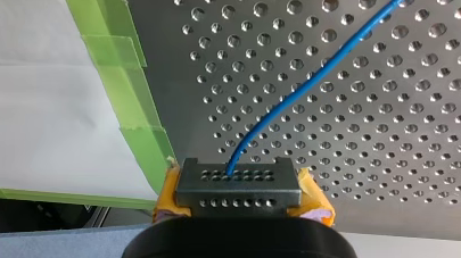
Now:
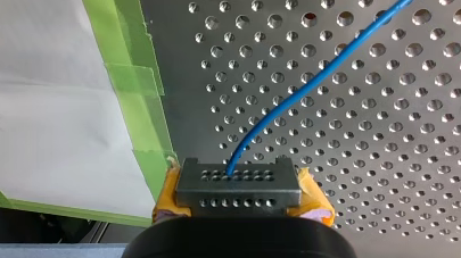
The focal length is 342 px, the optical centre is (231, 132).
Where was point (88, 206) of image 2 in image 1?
[81, 190]
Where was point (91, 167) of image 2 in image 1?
[80, 149]
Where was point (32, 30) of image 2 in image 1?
[3, 4]
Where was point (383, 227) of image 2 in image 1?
[380, 194]
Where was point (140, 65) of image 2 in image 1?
[118, 35]
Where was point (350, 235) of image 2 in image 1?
[346, 204]
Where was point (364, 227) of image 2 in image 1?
[362, 195]
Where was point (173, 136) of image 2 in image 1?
[160, 111]
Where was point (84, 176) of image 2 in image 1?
[74, 160]
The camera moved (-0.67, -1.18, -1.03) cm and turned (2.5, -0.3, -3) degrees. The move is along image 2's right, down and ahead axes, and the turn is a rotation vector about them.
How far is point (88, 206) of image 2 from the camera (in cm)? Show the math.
Same point in image 1: (81, 190)
Lens distortion: small
With the camera's turn undone = (81, 190) rotated by (-2.5, 0.3, 3) degrees = (79, 197)
Disparity in x = 79 - 88 = -9 px, too small to triangulate
Estimated depth ≈ 43.2 cm
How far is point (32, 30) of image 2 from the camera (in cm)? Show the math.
Same point in image 1: (3, 4)
Lens distortion: small
With the camera's turn undone = (3, 4) rotated by (-2.5, 0.3, 3) degrees = (16, 10)
Disparity in y = 10 - 30 = -20 px
Pixels from centre = 10 - 132 = -122 px
Depth = (focal length · move down - pixels from centre · move ahead) / disparity = (342 · (-1.18) - (-122) · (-1.03)) / (-20) = (-403.56 - 125.66) / (-20) = -529.22 / (-20) = 26.5 cm
